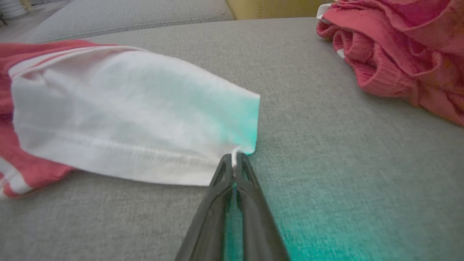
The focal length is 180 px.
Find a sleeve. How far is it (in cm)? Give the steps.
Position in the image: (127, 112)
Edge pixels: (121, 177), (141, 48)
Apparent span = sqrt((141 - 121)**2 + (177 - 48)**2) = 131 px
Real span ~ 7.6 cm
Distance = focal length * real span / apparent span = 180 * 7.6 / 131 = 10.4 cm
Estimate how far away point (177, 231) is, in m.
0.080
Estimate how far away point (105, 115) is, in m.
0.094
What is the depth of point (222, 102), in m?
0.098
